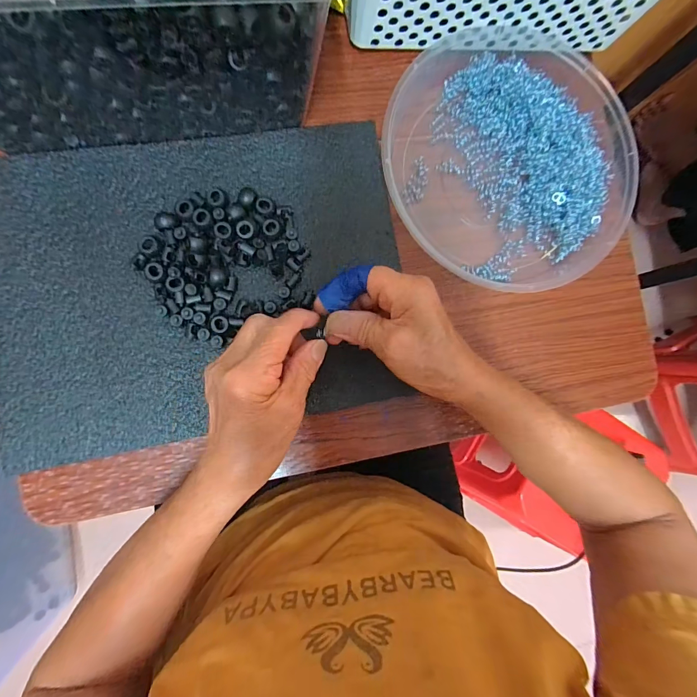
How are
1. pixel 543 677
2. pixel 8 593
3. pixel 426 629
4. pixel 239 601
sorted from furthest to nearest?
pixel 8 593 → pixel 239 601 → pixel 426 629 → pixel 543 677

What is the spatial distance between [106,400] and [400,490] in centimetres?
29.0

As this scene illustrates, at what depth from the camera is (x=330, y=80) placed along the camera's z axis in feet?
1.096

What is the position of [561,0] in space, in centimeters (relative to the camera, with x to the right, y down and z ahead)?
(17.9, -29.1, 29.9)

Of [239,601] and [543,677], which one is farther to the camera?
[239,601]

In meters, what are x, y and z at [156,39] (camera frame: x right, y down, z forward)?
(-0.112, -0.180, 0.209)

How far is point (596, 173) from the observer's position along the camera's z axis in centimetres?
33.6

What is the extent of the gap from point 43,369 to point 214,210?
0.182 meters

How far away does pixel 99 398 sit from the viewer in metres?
0.282

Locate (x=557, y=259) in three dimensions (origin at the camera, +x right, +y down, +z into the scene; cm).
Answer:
(20.3, -8.6, 34.6)

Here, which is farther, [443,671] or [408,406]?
[408,406]

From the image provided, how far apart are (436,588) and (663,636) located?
12.4 cm

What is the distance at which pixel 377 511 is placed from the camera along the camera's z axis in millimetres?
332

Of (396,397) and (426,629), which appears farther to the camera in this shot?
(396,397)

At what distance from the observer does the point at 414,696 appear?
186mm

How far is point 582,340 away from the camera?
35.8cm

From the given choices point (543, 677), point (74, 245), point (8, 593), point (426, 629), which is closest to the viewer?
point (543, 677)

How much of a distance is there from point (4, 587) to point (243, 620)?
0.778m

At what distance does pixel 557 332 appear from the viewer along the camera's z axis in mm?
354

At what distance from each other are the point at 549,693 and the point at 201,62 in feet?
1.370

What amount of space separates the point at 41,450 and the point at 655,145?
1317 mm

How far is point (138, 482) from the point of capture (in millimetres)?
293

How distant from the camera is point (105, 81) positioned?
9.22 inches
